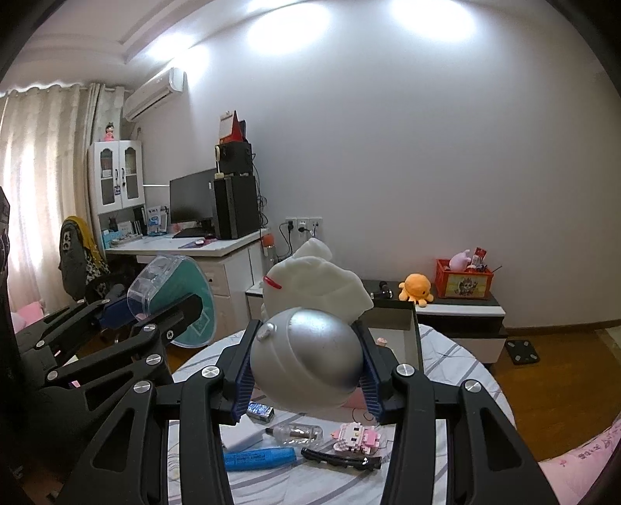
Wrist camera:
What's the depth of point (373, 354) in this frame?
79 mm.
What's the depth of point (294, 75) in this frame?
1189 mm.
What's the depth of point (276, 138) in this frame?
1374 mm.
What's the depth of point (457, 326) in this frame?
1010 mm.
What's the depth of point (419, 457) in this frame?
38 mm.
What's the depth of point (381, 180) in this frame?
1263 mm.
